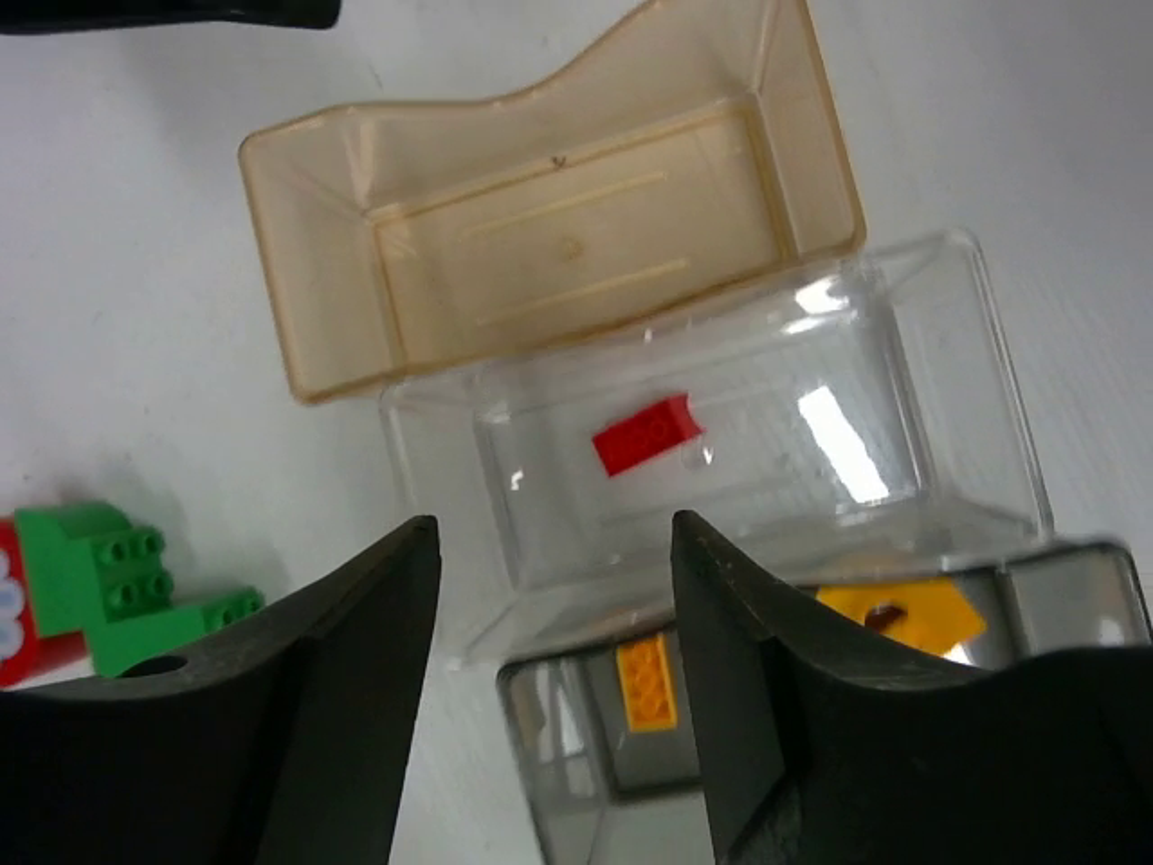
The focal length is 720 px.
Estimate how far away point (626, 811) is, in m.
0.253
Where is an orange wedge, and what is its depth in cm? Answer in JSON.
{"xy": [901, 613], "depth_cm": 22.4}
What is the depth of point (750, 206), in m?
0.243
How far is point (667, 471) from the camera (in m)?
0.249
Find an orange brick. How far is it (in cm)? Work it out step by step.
Position in the image: (645, 680)
Edges: (622, 689), (672, 680)
Size in pixels = sqrt((672 - 622)^2 + (689 - 680)^2) = 51 px
Actual size ≈ 1.7 cm
Depth = focal length * actual size / size in pixels = 720 * 1.7 / 51 = 24.0 cm
